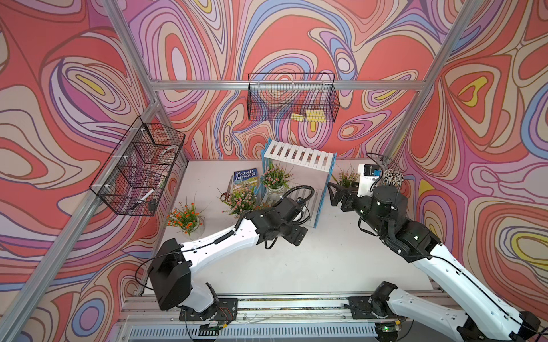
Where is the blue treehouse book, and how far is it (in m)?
(242, 179), 1.110 m
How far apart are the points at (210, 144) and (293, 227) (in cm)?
73.5
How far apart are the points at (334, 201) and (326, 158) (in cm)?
31.0
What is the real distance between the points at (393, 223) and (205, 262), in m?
0.418
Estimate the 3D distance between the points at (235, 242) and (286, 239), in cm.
25.4
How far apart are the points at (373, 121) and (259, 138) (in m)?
0.608
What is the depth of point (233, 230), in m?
0.496
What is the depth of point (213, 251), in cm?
46.0
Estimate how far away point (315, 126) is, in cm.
111.7
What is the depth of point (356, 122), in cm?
108.7
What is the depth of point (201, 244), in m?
0.463
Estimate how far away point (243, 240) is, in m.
0.502
